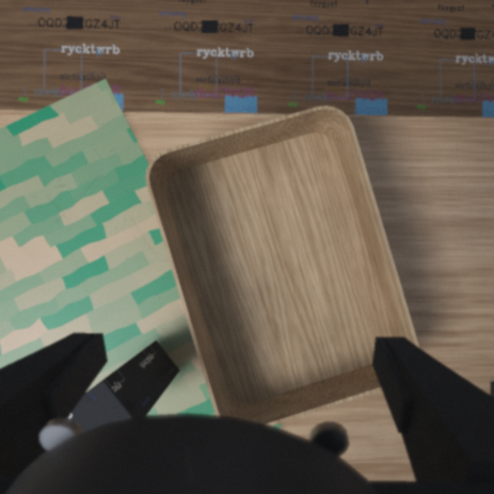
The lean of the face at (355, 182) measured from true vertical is 0 degrees.
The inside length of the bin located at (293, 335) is 18.9 cm.
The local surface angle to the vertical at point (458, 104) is 90 degrees.
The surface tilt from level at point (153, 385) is 90 degrees.
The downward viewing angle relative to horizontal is 87 degrees.
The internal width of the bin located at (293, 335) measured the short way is 13.8 cm.
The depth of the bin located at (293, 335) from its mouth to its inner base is 4.6 cm.
